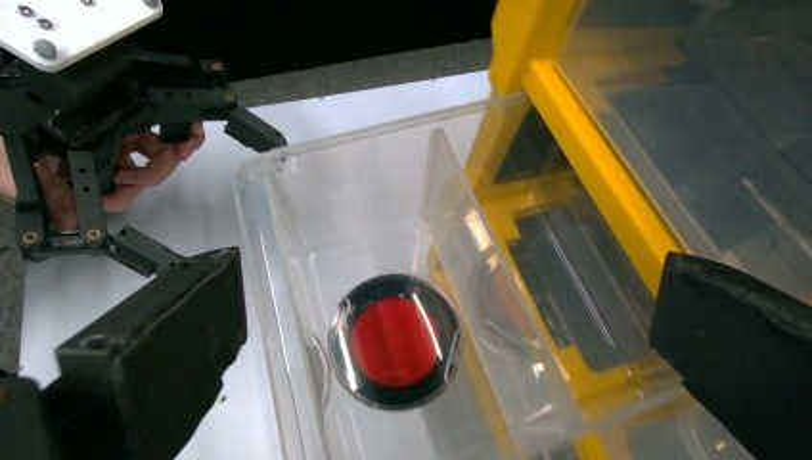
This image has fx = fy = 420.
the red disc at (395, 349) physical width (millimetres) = 38
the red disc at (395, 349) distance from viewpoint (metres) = 0.187
